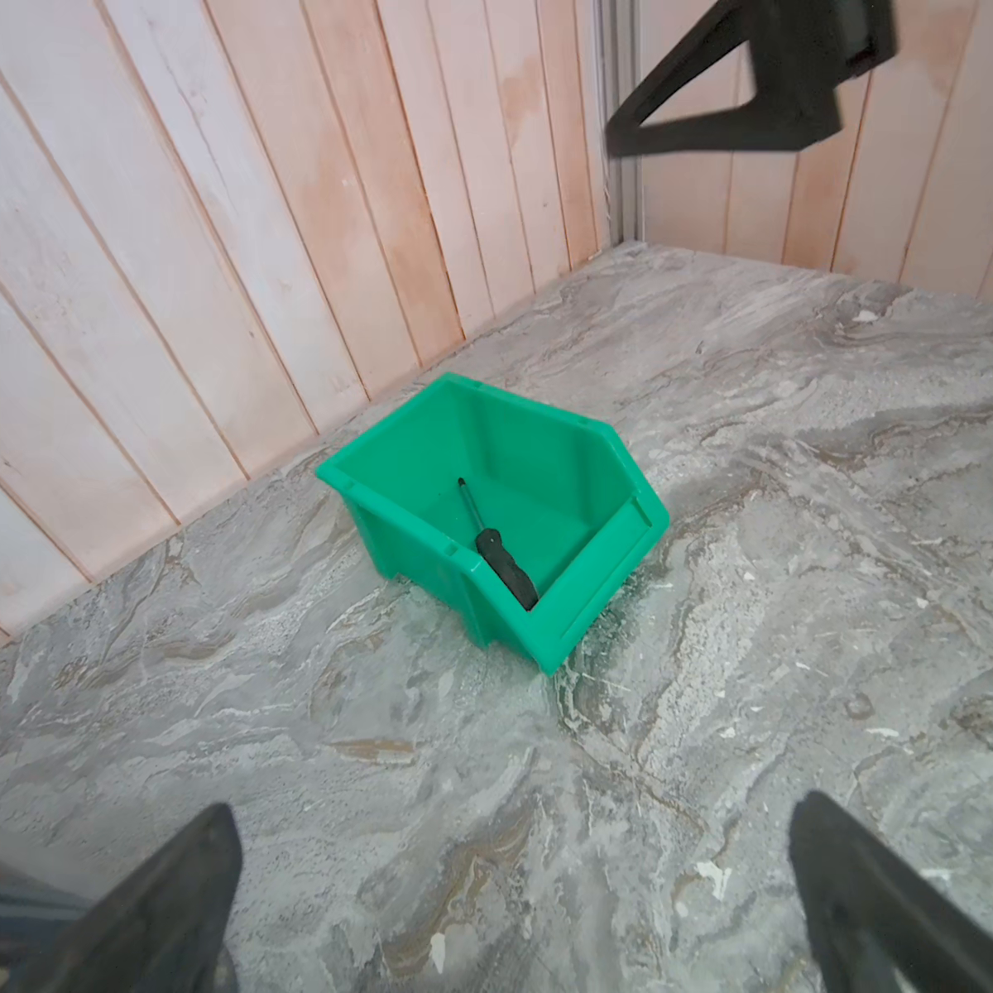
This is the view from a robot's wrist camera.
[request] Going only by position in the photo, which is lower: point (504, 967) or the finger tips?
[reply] point (504, 967)
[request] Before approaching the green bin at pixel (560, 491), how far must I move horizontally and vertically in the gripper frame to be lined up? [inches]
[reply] 1.3 inches right / 3.0 inches down
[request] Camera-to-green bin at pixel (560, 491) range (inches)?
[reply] 15.2 inches
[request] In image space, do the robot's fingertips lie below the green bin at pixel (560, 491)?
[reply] yes
